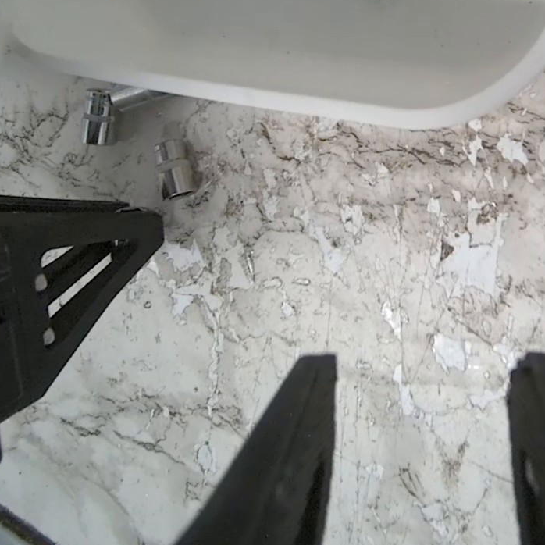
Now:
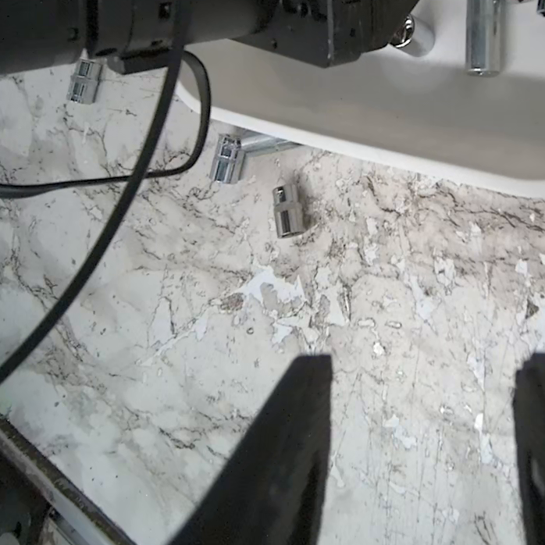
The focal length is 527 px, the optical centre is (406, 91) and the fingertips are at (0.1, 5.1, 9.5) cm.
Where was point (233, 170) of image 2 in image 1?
[108, 130]
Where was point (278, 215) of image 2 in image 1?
[163, 175]
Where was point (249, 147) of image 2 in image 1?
[121, 102]
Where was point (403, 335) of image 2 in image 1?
[312, 291]
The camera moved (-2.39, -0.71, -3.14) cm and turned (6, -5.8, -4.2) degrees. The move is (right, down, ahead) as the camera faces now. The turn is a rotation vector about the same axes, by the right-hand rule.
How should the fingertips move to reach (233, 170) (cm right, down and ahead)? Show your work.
Same point in image 1: (108, 130)
Lens distortion: small
Corrected for the turn = (108, 130) rotated by (-6, 5.8, 4.2) degrees = (168, 163)
Parallax in x = 168 - 233 = -65 px
Pixels from centre = 168 - 406 = -238 px
Depth = (focal length * move right - pixels from centre * move ahead) / parallax = (527 * (-2.39) - (-238) * (-3.14)) / (-65) = (-1259.53 - 747.32) / (-65) = -2006.85 / (-65) = 30.9 cm
Right of the camera: about -10.2 cm
Down from the camera: about 4.4 cm
From the fingertips = (right, down, depth) - fingertips = (-10.2, 4.4, 30.9) - (0.1, 5.1, 9.5) = (-10.3, -0.7, 21.4) cm
Would closing now pinch that exact spot? no
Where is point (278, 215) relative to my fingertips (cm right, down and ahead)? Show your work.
Same point in image 1: (163, 175)
Lens distortion: small
Corrected for the turn = (163, 175) rotated by (-6, 5.8, 4.2) degrees = (214, 212)
Parallax in x = 214 - 278 = -64 px
Pixels from centre = 214 - 406 = -192 px
Depth = (focal length * move right - pixels from centre * move ahead) / parallax = (527 * (-2.39) - (-192) * (-3.14)) / (-64) = (-1259.53 - 602.88) / (-64) = -1862.41 / (-64) = 29.1 cm
Right of the camera: about -7.1 cm
Down from the camera: about 6.4 cm
From the fingertips = (right, down, depth) - fingertips = (-7.1, 6.4, 29.1) - (0.1, 5.1, 9.5) = (-7.2, 1.3, 19.6) cm
Would closing now pinch that exact spot? no
